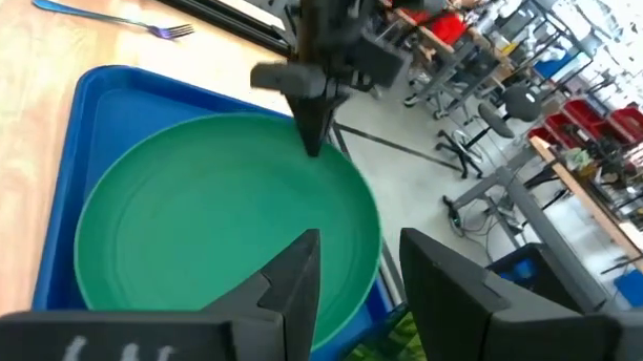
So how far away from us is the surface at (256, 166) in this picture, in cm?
Roughly 37.8 cm.
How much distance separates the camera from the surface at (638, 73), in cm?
About 344.8 cm from the camera.
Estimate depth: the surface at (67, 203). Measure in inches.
Close to 11.4 in.
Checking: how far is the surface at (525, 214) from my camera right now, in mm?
Depth: 2357 mm.
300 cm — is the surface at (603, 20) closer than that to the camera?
No.
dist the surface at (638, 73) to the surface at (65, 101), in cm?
They're about 481.1 cm apart.
